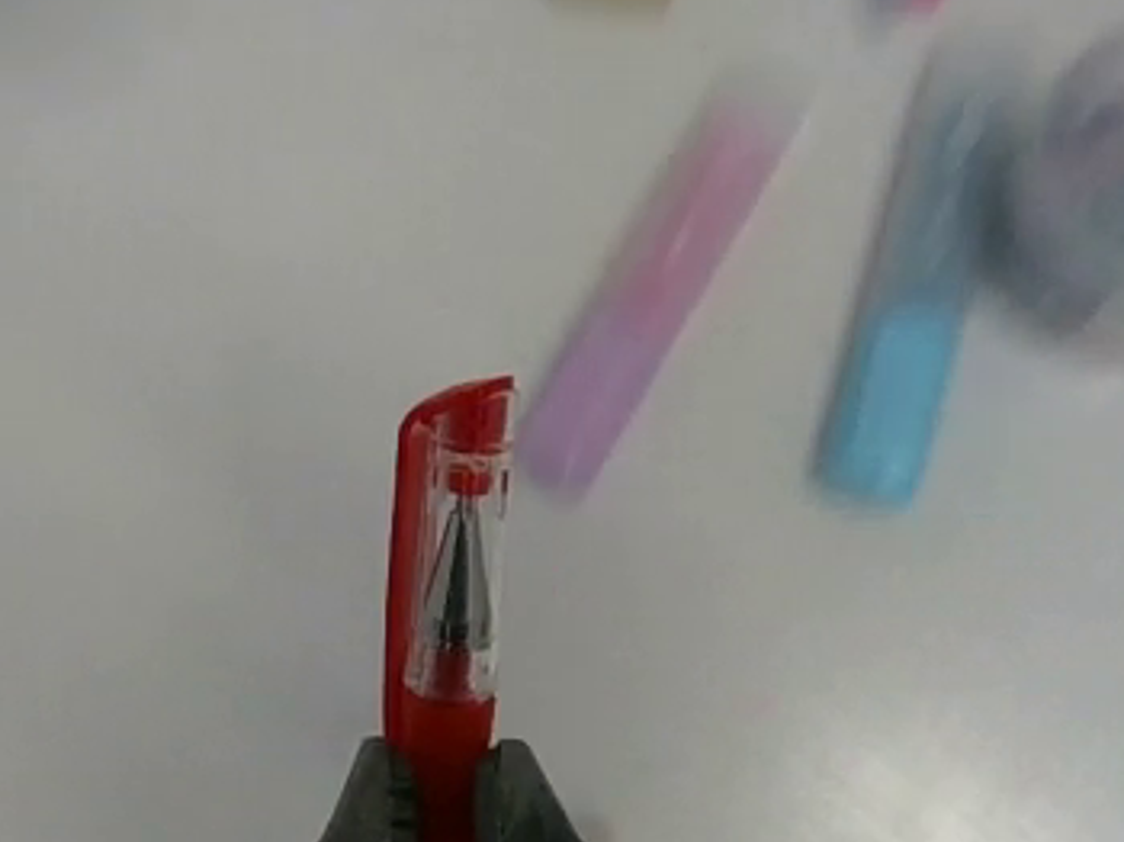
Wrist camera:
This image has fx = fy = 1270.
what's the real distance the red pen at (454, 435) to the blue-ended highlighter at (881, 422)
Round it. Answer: 0.20 m
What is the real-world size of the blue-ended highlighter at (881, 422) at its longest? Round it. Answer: 0.11 m
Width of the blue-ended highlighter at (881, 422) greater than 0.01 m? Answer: Yep
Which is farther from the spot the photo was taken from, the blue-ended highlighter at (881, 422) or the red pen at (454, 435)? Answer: The blue-ended highlighter
